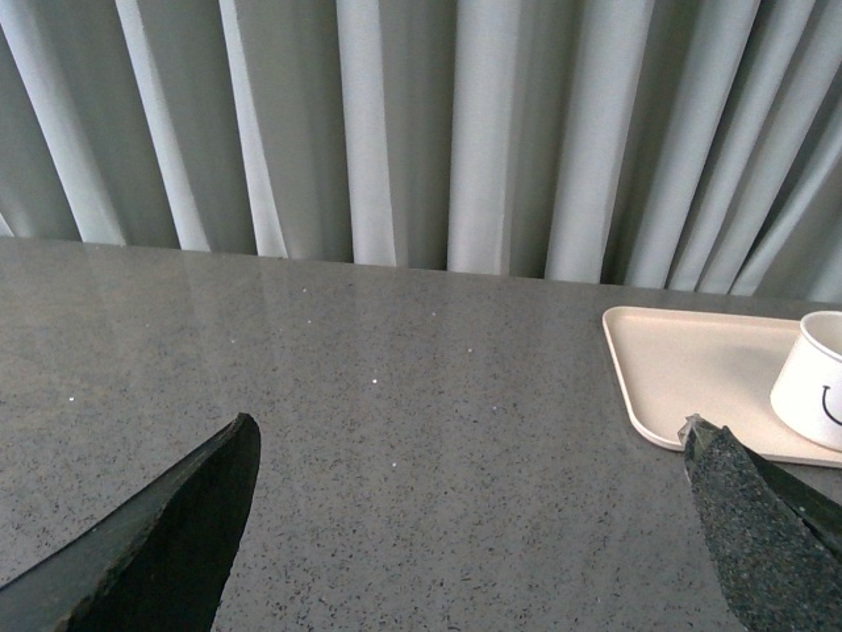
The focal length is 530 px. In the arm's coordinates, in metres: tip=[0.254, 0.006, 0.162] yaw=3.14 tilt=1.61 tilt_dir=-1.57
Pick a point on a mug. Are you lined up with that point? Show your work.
Mug: pixel (818, 382)
Spot straight below the gripper: below the picture
Offset right in the picture ~ 0.300 m
Offset up in the picture ~ 0.247 m
Picture right, in the arm's axes = (cos(yaw), sin(yaw)) = (cos(3.14), sin(3.14)) = (-1.000, 0.002)
Picture up, in the arm's axes = (-sin(yaw), cos(yaw)) = (-0.002, -1.000)
Move = offset right * picture right + offset up * picture up = 0.300 * (-1.000, 0.002) + 0.247 * (-0.002, -1.000) = (-0.300, -0.246) m
Target = tip + move = (0.254, 0.006) + (-0.300, -0.246) = (-0.046, -0.240) m
Distance to move = sqrt((-0.300)**2 + (-0.246)**2) = 0.388 m
Lined up (within 0.02 m)? 0.388 >= 0.02, so no
